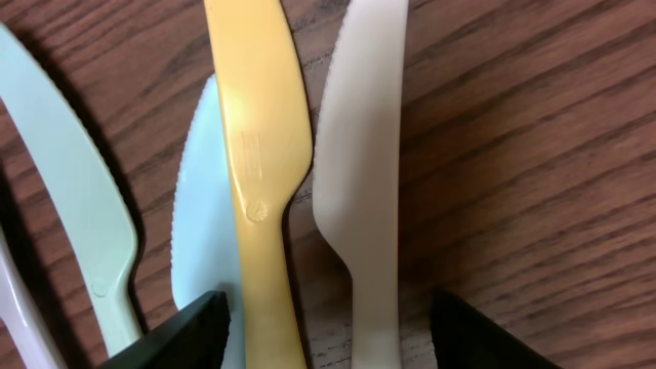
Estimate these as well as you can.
Please tell me the depth of the point at 620,15 as seen from the camera.
(A) 5.1 in (B) 3.1 in (C) 1.9 in
(B) 3.1 in
Give me the depth of the point at 70,253.
(A) 7.4 in (B) 4.1 in (C) 13.2 in
(B) 4.1 in
How far into the scene is the point at 352,346, counting from the camera?
(A) 14.7 in (B) 4.0 in (C) 28.1 in (D) 7.7 in
(B) 4.0 in
Depth estimate for the point at 22,59, please.
(A) 3.6 in (B) 5.4 in (C) 8.3 in
(A) 3.6 in
please estimate depth for the point at 585,301
(A) 3.6 in (B) 10.3 in (C) 7.3 in (D) 5.1 in
(A) 3.6 in
please estimate depth for the point at 198,98
(A) 1.2 in (B) 2.1 in (C) 3.6 in
(C) 3.6 in
